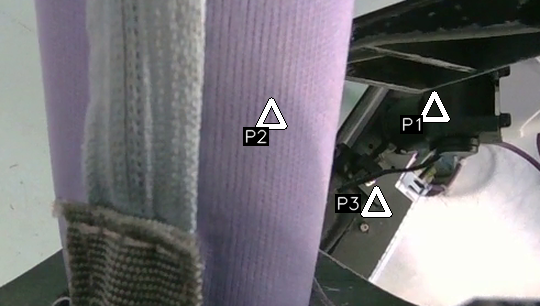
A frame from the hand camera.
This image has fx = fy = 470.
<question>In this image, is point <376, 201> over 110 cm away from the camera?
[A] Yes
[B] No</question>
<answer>B</answer>
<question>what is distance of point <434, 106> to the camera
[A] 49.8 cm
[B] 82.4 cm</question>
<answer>A</answer>
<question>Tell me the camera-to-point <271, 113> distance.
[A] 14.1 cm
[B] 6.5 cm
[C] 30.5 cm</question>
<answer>B</answer>
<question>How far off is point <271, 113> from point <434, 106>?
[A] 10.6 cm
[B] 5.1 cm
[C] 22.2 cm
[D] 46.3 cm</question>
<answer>D</answer>
